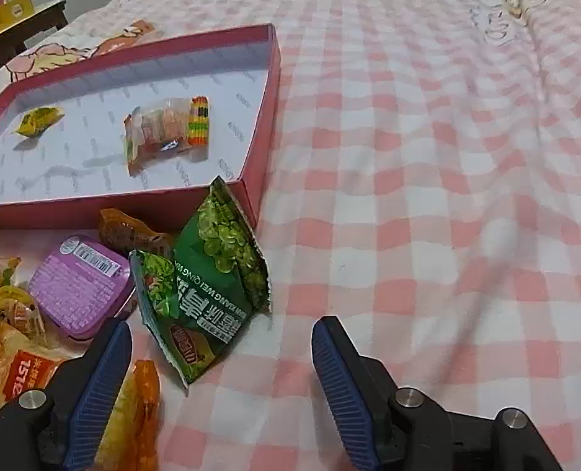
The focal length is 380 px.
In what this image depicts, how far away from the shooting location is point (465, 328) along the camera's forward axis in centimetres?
13.0

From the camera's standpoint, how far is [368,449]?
70mm

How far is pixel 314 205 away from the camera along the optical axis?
18.8 cm

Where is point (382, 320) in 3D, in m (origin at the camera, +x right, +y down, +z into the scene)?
(0.036, 0.033, 0.143)

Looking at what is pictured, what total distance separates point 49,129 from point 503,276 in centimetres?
34.1

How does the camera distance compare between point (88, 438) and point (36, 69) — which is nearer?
point (88, 438)

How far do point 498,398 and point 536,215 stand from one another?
0.287 feet

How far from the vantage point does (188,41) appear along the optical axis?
272 mm

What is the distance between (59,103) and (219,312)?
296 mm

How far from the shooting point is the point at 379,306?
0.484 feet

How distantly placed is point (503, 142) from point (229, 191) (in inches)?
6.40

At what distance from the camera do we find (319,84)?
9.94 inches

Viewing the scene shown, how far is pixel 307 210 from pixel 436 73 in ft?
0.554

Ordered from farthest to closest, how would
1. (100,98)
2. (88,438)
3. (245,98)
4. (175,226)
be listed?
(100,98) > (245,98) > (175,226) > (88,438)

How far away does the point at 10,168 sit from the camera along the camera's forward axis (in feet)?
0.812

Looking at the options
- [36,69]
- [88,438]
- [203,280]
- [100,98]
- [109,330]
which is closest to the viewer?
[88,438]

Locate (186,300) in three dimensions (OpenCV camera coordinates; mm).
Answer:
(-38, 24, 135)

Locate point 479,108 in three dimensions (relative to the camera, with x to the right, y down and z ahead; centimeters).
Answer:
(13.0, -8.2, 22.3)

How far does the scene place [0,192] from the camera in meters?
0.230

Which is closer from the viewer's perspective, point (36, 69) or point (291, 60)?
point (291, 60)

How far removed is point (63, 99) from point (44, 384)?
29.1cm

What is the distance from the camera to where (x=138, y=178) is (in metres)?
0.214
